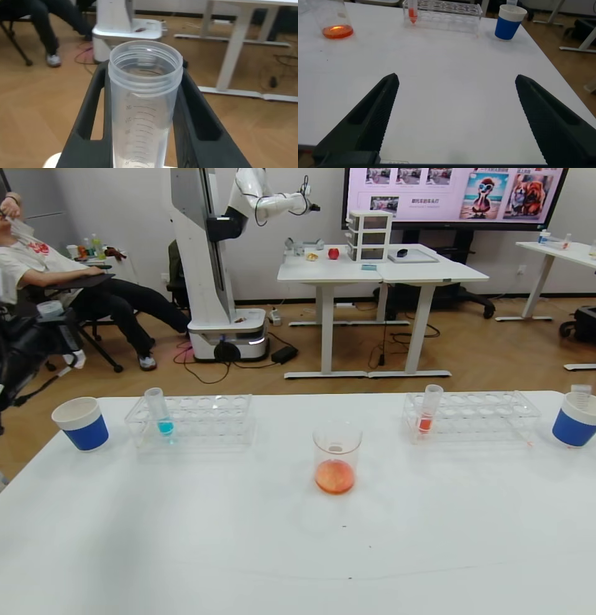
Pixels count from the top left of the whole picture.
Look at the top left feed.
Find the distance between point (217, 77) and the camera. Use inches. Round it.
77
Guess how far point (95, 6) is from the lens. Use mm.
2870
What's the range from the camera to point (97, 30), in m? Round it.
1.83
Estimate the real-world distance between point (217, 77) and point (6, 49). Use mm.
1945
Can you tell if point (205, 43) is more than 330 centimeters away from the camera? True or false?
False.
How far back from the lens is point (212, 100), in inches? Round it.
67
